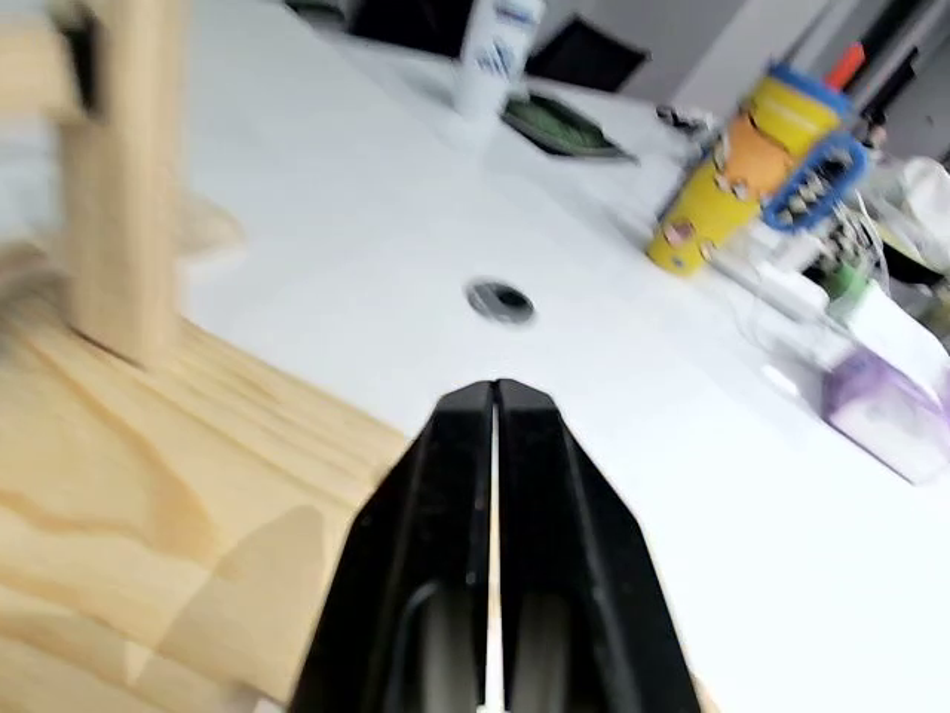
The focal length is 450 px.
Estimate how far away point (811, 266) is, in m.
0.627
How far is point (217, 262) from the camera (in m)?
0.259
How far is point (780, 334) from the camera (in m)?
0.503
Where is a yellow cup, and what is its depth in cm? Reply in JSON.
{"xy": [790, 112], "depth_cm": 39.2}
